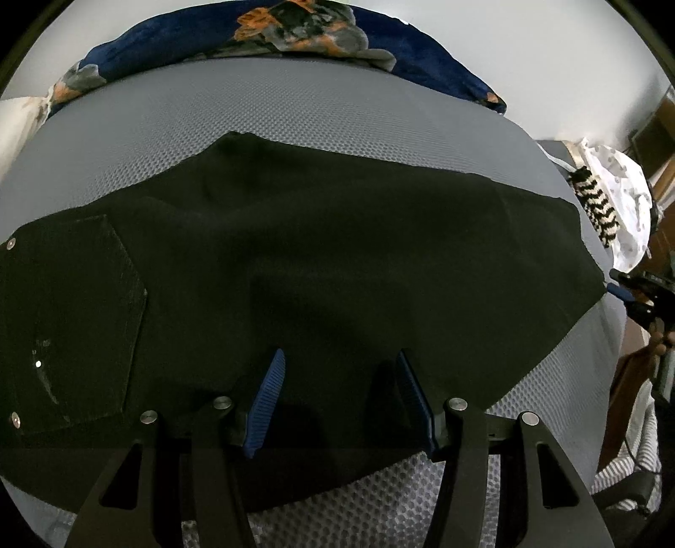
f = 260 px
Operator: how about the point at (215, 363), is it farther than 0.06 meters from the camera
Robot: yes
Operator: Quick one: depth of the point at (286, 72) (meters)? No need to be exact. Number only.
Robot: 0.28
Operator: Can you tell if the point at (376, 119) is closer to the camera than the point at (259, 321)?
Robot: no
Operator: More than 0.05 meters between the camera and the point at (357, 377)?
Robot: yes
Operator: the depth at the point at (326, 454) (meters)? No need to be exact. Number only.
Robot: 0.10
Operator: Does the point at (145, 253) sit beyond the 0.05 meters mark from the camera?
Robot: yes
